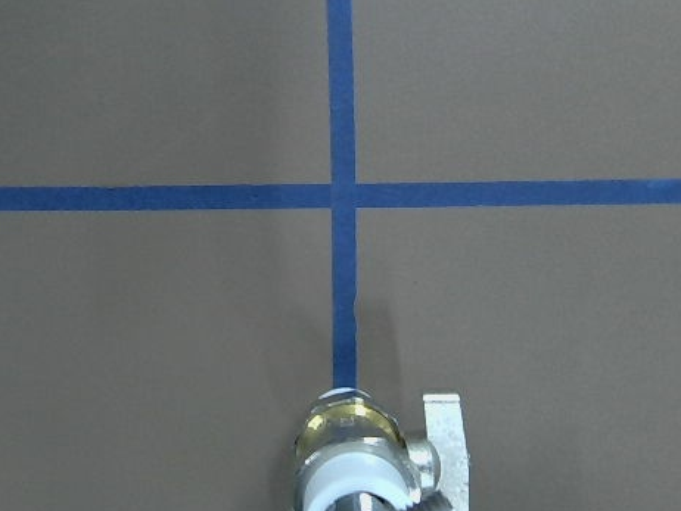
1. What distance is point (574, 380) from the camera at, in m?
0.286
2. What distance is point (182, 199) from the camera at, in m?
0.277
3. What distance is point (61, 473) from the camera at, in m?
0.285
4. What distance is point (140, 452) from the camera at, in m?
0.285
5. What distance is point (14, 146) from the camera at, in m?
0.274
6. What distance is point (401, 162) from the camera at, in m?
0.278
